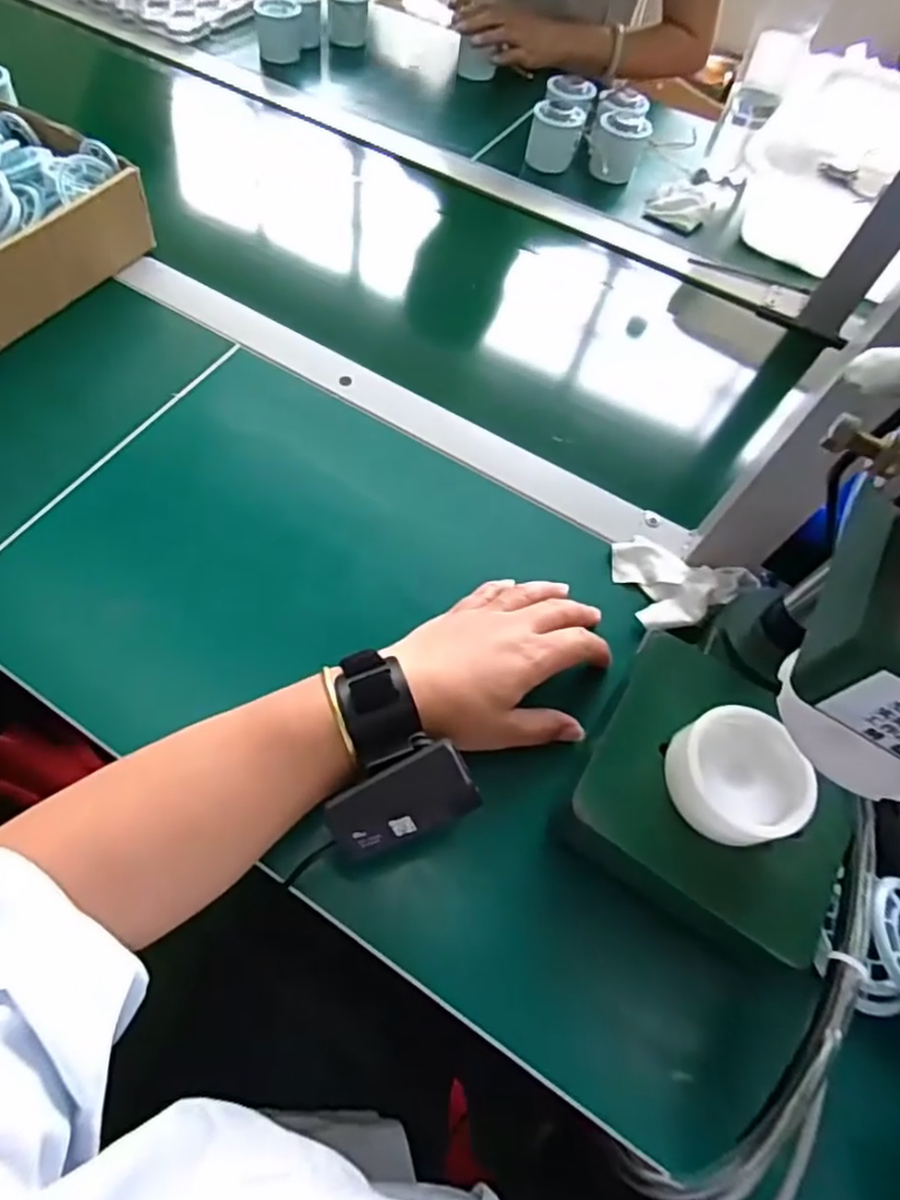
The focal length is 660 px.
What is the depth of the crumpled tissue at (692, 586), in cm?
44.0
